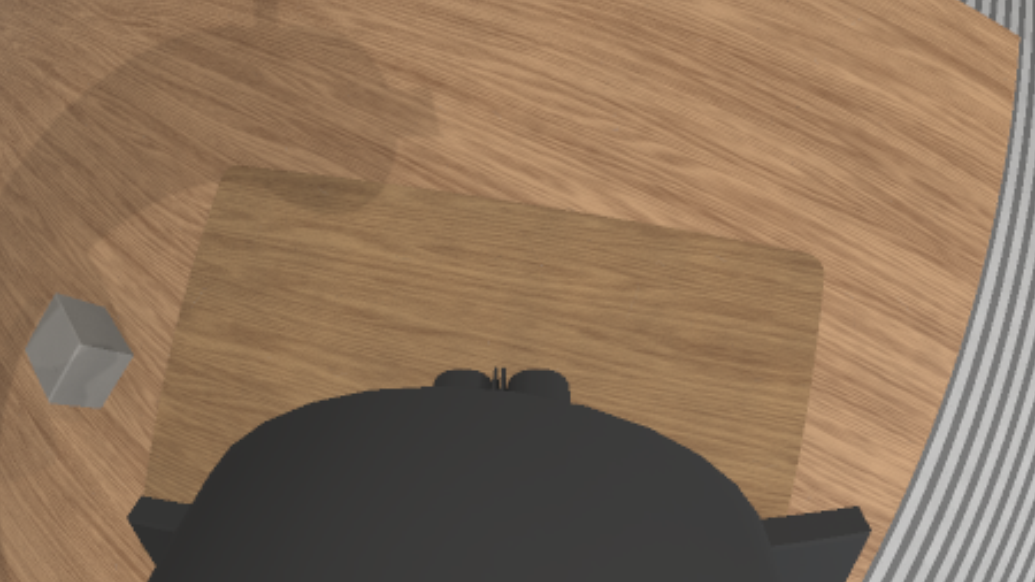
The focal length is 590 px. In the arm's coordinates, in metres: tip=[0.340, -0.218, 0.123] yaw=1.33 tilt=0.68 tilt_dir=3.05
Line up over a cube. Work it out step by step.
Cube: at (77, 353)
Spot straight below the gripper: (565, 405)
Offset right in the picture: about -0.256 m
Offset up in the picture: about 0.016 m
Picture right, in the arm's axes = (cos(yaw), sin(yaw)) = (cos(1.33), sin(1.33)) = (0.238, 0.971)
Picture up, in the arm's axes = (-sin(yaw), cos(yaw)) = (-0.971, 0.238)
Move = offset right * picture right + offset up * picture up = -0.256 * (0.238, 0.971) + 0.016 * (-0.971, 0.238) = (-0.076, -0.245) m
New position = tip + move = (0.340, -0.218) + (-0.076, -0.245) = (0.264, -0.463) m
Length of the move = sqrt((-0.076)^2 + (-0.245)^2) = 0.257 m
Already lined up (within 0.02 m)? 0.257 >= 0.02, so no
